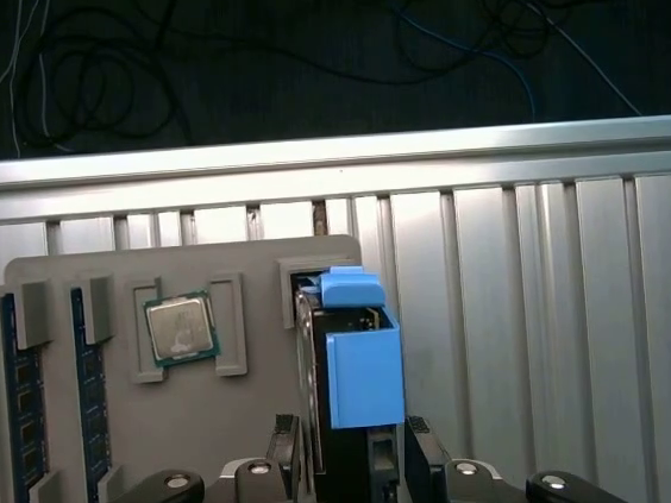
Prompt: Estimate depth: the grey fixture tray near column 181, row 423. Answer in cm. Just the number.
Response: 27.3

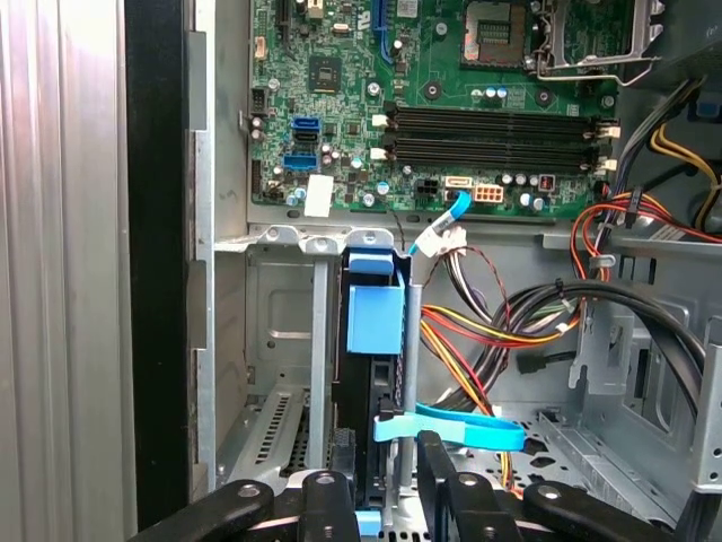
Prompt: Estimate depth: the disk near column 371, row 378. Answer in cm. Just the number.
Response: 17.8

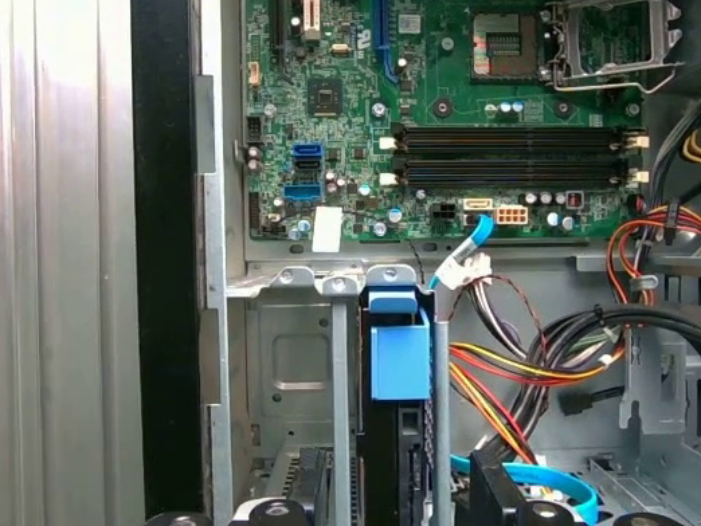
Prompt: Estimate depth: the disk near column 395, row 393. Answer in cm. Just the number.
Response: 18.7

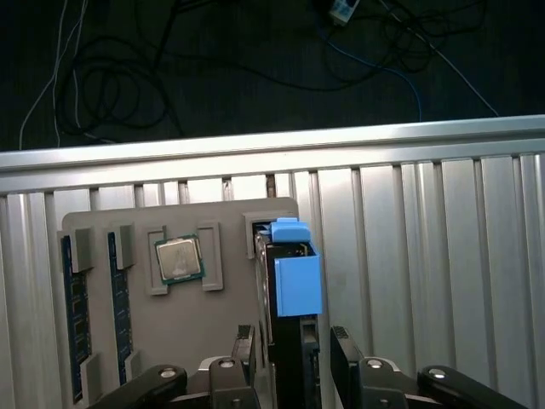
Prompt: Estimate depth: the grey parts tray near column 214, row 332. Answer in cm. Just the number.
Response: 29.9

